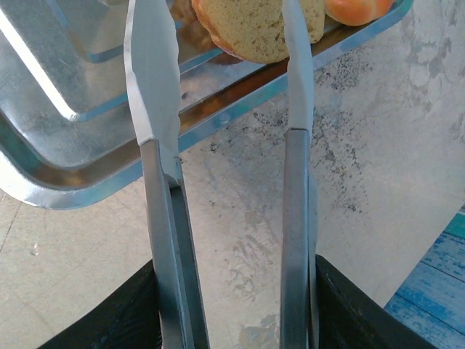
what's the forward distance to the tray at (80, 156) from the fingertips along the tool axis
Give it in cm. ~7.5 cm.
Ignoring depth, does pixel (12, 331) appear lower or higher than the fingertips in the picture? Lower.
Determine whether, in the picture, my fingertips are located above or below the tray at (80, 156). Below.
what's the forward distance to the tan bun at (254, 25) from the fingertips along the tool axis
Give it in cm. ~11.7 cm.
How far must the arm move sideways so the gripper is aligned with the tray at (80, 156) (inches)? Left by 3.5 in.
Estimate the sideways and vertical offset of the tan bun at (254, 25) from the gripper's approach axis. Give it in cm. Right by 1.0 cm, up by 7.2 cm.
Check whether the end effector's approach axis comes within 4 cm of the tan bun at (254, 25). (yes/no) No.
